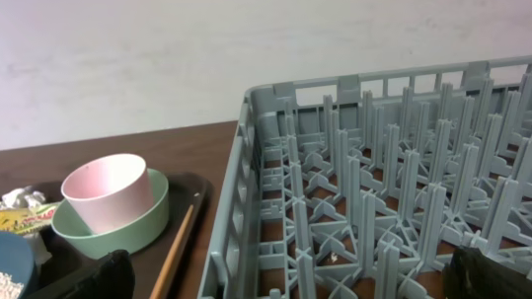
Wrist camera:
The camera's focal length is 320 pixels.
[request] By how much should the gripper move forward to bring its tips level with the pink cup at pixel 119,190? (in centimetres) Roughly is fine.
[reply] Something like 18 centimetres.
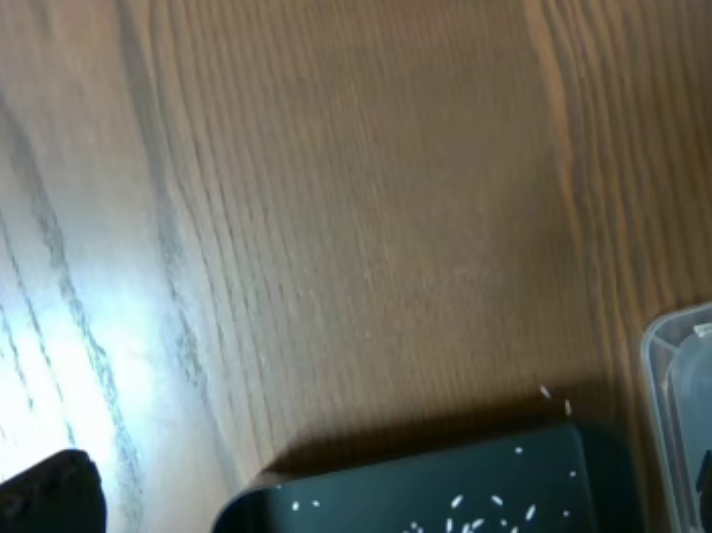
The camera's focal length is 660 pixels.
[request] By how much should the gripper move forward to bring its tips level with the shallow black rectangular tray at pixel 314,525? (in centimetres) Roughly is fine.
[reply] Something like 16 centimetres.
